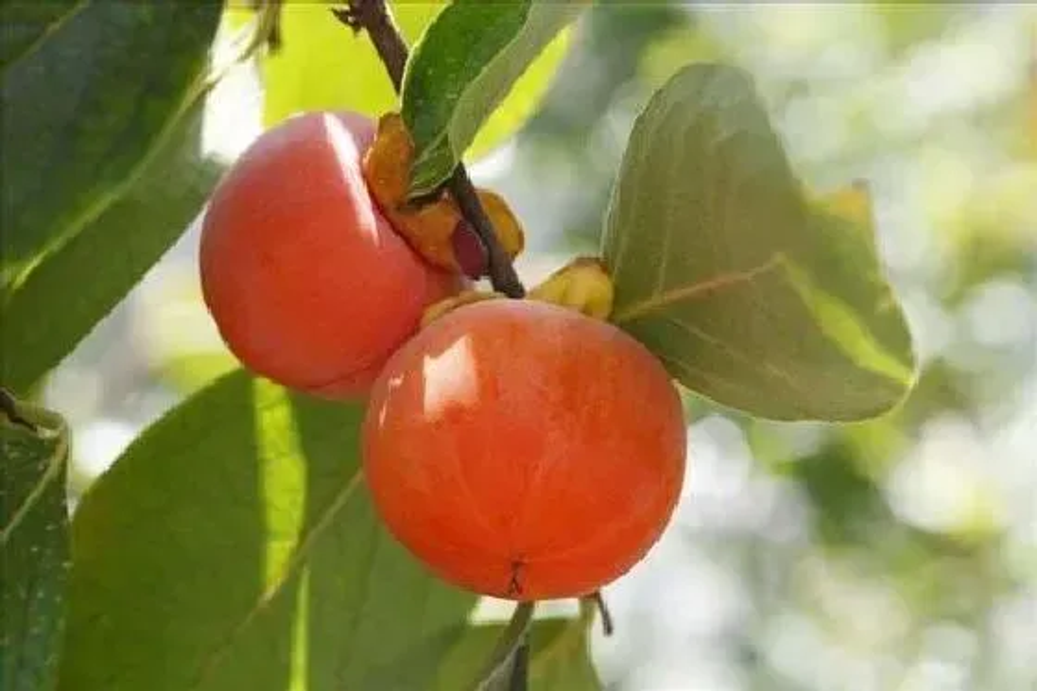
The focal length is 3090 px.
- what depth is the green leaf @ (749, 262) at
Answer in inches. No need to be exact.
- Estimated at 26 inches.
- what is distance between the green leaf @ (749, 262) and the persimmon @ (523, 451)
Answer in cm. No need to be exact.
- Looks like 7 centimeters.
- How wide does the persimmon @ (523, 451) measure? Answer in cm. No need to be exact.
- It measures about 7 centimeters.
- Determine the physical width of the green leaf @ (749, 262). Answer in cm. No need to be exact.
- Looks like 8 centimeters.
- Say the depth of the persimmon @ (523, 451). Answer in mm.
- Close to 639 millimeters.
